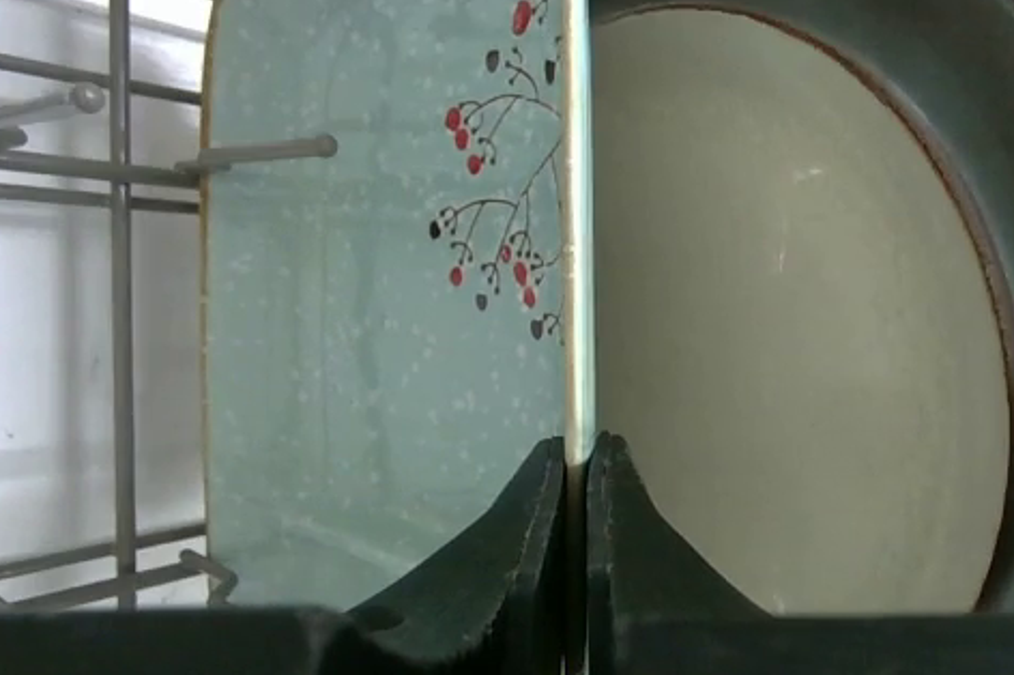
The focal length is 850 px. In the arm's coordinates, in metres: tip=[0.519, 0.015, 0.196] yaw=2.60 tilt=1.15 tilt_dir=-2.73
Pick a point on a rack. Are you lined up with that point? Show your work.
Rack: pixel (117, 188)
Spot straight below the gripper: (314, 421)
Gap right in the image ≈ -0.012 m
Gap up in the image ≈ 0.061 m
Image right, in the arm's axes = (cos(yaw), sin(yaw)) = (cos(2.60), sin(2.60)) = (-0.857, 0.516)
Image up, in the arm's axes = (-sin(yaw), cos(yaw)) = (-0.516, -0.857)
Move = gap right × image right + gap up × image up = -0.012 × (-0.857, 0.516) + 0.061 × (-0.516, -0.857) = (-0.021, -0.058) m
New position = tip + move = (0.519, 0.015) + (-0.021, -0.058) = (0.498, -0.043) m
Distance to move = √((-0.021)² + (-0.058)²) = 0.062 m
Lined up (within 0.02 m)? 0.062 ≥ 0.02, so no
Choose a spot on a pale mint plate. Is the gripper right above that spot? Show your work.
Pale mint plate: pixel (383, 233)
Spot straight below the gripper: (314, 421)
Gap right in the image ≈ 0.007 m
Gap up in the image ≈ 0.043 m
Image right, in the arm's axes = (cos(yaw), sin(yaw)) = (cos(2.60), sin(2.60)) = (-0.857, 0.516)
Image up, in the arm's axes = (-sin(yaw), cos(yaw)) = (-0.516, -0.857)
Move = gap right × image right + gap up × image up = 0.007 × (-0.857, 0.516) + 0.043 × (-0.516, -0.857) = (-0.028, -0.033) m
New position = tip + move = (0.519, 0.015) + (-0.028, -0.033) = (0.491, -0.018) m
Distance to move = √((-0.028)² + (-0.033)²) = 0.043 m
Lined up (within 0.02 m)? 0.043 ≥ 0.02, so no
